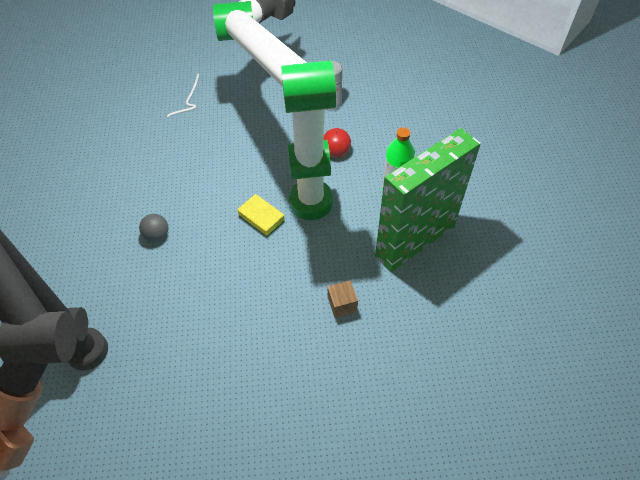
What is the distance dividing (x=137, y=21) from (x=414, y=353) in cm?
139.1

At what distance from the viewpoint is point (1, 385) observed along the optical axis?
0.711m

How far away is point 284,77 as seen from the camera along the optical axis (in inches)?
37.53

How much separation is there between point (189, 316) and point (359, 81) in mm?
854

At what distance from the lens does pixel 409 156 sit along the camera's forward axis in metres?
1.283

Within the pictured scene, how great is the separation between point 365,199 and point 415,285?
0.266 m

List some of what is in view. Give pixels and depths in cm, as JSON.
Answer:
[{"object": "ball", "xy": [153, 227], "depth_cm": 129.7}, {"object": "sponge", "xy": [261, 215], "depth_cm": 134.8}]

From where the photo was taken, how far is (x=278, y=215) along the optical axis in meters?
1.347

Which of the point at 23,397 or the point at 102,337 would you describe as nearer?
the point at 23,397

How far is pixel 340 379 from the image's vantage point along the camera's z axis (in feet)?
3.778

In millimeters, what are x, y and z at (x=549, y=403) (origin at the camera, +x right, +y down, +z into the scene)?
(456, 325, 1117)

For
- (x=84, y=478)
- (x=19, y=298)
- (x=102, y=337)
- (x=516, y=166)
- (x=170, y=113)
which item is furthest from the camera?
(x=170, y=113)

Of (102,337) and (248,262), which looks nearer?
(102,337)

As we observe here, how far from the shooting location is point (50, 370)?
117.4cm

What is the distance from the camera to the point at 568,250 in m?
1.312

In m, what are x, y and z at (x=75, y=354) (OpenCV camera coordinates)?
(-0.497, 0.233, 1.144)

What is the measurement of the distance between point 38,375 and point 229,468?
46.4cm

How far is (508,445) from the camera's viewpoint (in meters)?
1.074
